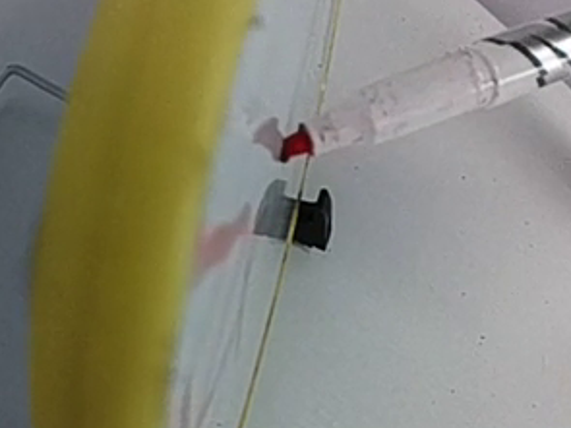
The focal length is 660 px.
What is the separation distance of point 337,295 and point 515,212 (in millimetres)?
194

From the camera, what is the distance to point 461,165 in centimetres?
44.3

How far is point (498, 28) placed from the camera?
2.074 ft

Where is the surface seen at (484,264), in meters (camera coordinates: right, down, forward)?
(0.123, 0.029, 0.394)

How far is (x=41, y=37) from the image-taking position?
316 mm

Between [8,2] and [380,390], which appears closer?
[380,390]

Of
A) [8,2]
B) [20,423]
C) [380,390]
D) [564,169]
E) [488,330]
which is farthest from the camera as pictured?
[564,169]

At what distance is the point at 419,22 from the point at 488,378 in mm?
316

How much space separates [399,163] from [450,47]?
0.190 meters

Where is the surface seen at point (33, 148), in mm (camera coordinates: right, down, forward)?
(-110, -30, 275)

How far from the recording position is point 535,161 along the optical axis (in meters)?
0.509

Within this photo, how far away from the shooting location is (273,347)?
0.281 metres

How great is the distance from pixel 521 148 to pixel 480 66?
0.447m

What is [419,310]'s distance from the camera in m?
0.342

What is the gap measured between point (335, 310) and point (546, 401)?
15.4 centimetres

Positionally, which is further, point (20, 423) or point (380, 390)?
point (380, 390)

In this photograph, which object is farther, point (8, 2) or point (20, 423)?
point (8, 2)

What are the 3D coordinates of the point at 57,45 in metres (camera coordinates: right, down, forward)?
(-0.115, -0.089, 0.318)

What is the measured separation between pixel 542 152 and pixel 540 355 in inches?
8.21

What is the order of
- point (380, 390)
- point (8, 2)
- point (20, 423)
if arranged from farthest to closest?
1. point (8, 2)
2. point (380, 390)
3. point (20, 423)

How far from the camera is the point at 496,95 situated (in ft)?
0.311

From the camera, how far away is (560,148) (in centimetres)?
55.2

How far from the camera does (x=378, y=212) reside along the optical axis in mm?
368
